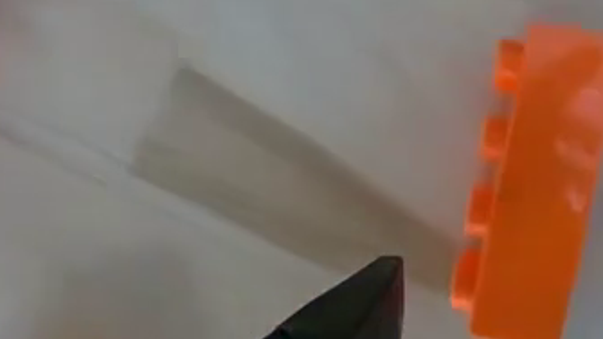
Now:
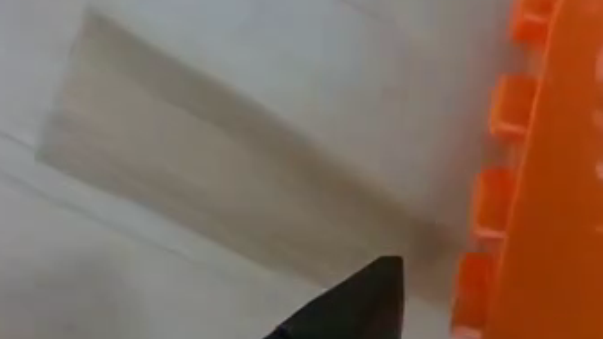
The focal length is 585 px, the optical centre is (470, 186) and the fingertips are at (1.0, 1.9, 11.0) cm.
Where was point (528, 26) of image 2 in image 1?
[505, 79]
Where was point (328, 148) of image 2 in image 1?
[353, 166]
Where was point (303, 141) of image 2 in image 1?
[334, 160]
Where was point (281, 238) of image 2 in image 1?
[314, 234]
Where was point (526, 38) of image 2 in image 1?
[505, 88]
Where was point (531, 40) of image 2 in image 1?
[508, 89]
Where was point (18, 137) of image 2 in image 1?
[114, 155]
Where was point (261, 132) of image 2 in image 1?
[304, 154]
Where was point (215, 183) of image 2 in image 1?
[265, 192]
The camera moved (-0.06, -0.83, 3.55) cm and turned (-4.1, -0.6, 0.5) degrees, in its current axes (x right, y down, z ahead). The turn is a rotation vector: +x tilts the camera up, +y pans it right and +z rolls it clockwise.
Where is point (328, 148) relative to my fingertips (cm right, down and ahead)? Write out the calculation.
In image 1: (353, 166)
Lens distortion: small
With the camera's turn undone = (353, 166) rotated by (4.1, 0.6, -0.5) degrees = (358, 125)
Disparity in x = 358 - 328 = 30 px
Pixels from centre = 358 - 470 = -112 px
Depth = (focal length * move right - pixels from centre * move ahead) / disparity = (585 * (-0.06) - (-112) * 3.55) / 30 = (-35.1 - (-397.6)) / 30 = 362.5 / 30 = 12.1 cm
Right of the camera = (x - centre x) * depth / focal length = (328 - 470) * 12.1 / 585 = -2.9 cm
Down from the camera = (y - centre y) * depth / focal length = (148 - 186) * 12.1 / 585 = -0.8 cm
From the fingertips = (right, down, depth) - fingertips = (-2.9, -0.8, 12.1) - (1.0, 1.9, 11.0) = (-3.9, -2.7, 1.1) cm
Between the fingers? no
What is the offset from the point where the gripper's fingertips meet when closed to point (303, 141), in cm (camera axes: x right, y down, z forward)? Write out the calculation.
In image 1: (334, 160)
Lens distortion: small
With the camera's turn undone = (334, 160) rotated by (4.1, 0.6, -0.5) degrees = (339, 119)
Disparity in x = 339 - 303 = 36 px
Pixels from centre = 339 - 470 = -131 px
Depth = (focal length * move right - pixels from centre * move ahead) / disparity = (585 * (-0.06) - (-131) * 3.55) / 36 = (-35.1 - (-465.05)) / 36 = 429.95 / 36 = 11.9 cm
Right of the camera = (x - centre x) * depth / focal length = (303 - 470) * 11.9 / 585 = -3.4 cm
Down from the camera = (y - centre y) * depth / focal length = (141 - 186) * 11.9 / 585 = -0.9 cm
From the fingertips = (right, down, depth) - fingertips = (-3.4, -0.9, 11.9) - (1.0, 1.9, 11.0) = (-4.4, -2.8, 0.9) cm
Between the fingers? no
